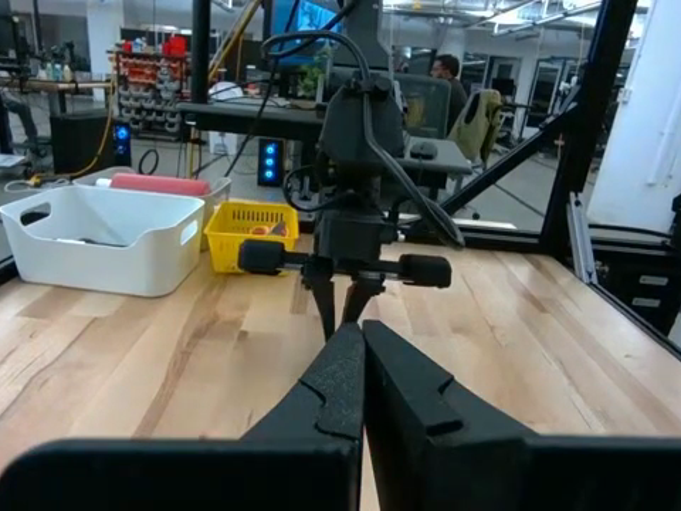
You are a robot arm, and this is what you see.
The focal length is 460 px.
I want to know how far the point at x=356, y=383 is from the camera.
That's 7.5 centimeters.
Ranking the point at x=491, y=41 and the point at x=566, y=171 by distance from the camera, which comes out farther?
The point at x=491, y=41 is more distant.
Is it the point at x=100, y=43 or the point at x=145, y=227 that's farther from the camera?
The point at x=100, y=43 is deeper.
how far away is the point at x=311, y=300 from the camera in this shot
It's 53.0 centimeters away.
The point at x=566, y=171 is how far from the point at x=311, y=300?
They're about 46.7 centimeters apart.
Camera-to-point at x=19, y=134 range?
Roughly 364.2 centimeters from the viewpoint.
